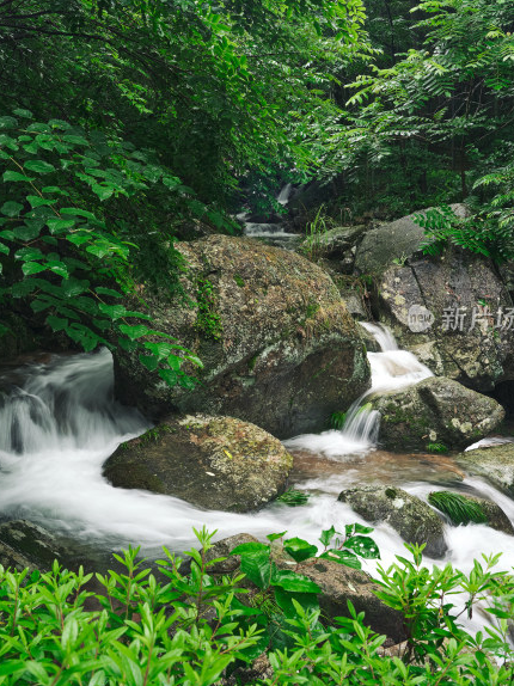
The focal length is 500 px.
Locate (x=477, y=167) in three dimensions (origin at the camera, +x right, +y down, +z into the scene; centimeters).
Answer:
(476, -379, 1066)

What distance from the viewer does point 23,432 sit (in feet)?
19.3

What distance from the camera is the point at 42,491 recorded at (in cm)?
503

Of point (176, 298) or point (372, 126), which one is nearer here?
point (176, 298)

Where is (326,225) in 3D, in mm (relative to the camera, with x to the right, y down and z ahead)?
(2064, -3490, 14644)

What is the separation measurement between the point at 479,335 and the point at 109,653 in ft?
30.6

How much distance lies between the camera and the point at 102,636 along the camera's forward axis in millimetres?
943

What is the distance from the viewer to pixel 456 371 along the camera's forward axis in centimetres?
889

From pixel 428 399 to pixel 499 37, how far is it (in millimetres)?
7159

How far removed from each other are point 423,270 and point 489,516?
5682 millimetres

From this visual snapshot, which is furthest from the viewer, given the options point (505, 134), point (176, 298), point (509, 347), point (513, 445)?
point (505, 134)

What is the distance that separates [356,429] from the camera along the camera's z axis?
7193mm

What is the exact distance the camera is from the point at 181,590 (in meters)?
1.35

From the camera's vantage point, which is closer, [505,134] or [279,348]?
[279,348]

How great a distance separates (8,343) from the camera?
737 cm

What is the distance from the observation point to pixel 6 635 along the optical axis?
3.49 ft

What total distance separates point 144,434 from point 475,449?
14.4 ft

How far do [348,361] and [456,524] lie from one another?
2.70m

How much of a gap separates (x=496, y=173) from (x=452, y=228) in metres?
1.20

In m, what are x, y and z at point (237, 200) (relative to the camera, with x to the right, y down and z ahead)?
(-0.56, -4.09, 14.14)

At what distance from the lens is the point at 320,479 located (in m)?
5.86

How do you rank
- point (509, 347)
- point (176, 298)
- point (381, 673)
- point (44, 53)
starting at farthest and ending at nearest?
point (509, 347) → point (176, 298) → point (44, 53) → point (381, 673)

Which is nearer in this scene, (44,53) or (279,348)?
(44,53)
